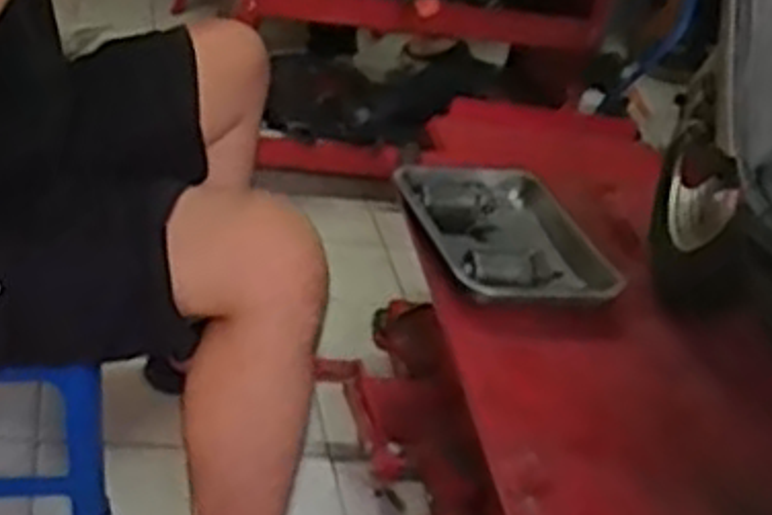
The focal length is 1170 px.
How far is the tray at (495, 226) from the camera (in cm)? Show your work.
Opposite edges: (394, 176), (624, 287)
Physical size: about 32.5 cm
Apparent size = sqrt((624 - 394)^2 + (287 - 176)^2) = 255 px
Depth = focal length * physical size / apparent size = 1170 * 32.5 / 255 = 149.1 cm
